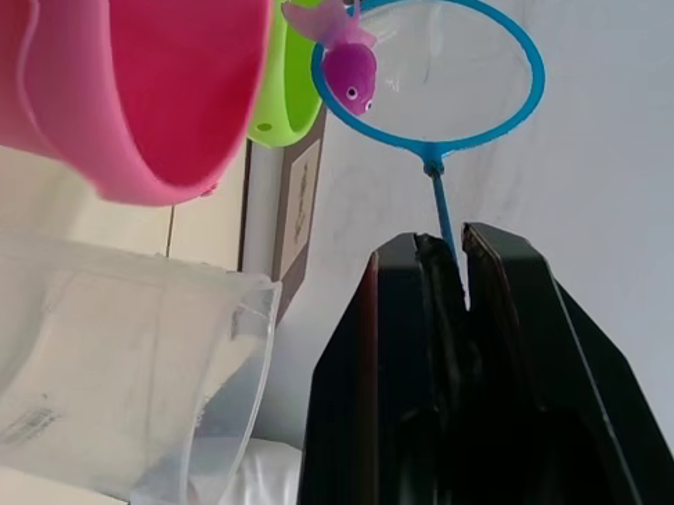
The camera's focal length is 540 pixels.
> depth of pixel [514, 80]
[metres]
0.180 metres.
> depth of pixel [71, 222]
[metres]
0.288 metres.
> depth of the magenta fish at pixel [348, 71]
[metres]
0.175 metres.
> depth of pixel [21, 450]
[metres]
0.198 metres.
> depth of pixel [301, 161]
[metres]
0.626 metres.
